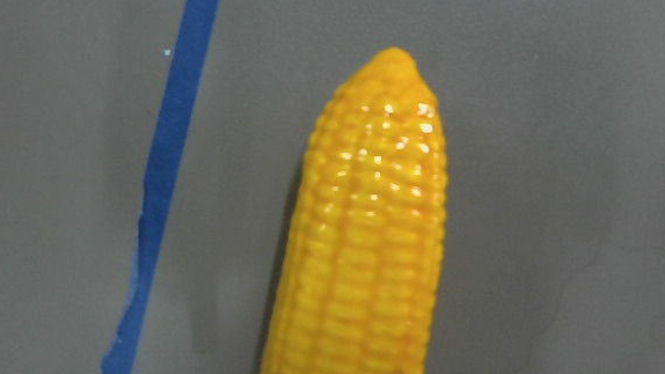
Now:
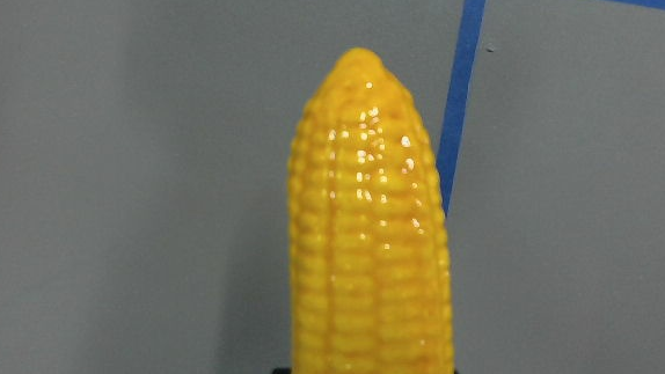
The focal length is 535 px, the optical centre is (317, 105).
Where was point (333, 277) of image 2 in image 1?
moved
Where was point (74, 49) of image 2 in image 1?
out of view
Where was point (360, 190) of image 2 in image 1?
moved
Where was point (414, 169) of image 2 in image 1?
moved
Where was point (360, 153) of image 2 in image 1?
moved
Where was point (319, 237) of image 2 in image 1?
moved
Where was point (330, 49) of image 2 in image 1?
out of view
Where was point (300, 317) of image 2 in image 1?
moved
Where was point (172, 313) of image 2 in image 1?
out of view
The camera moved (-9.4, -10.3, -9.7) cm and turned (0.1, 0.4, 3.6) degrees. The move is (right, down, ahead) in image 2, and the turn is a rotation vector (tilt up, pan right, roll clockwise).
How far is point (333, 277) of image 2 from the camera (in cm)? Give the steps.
Match in image 1: it moved, so can't triangulate
Depth: about 12.1 cm
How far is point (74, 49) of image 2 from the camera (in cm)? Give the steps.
Match in image 1: out of view, so can't triangulate
Depth: about 26.4 cm
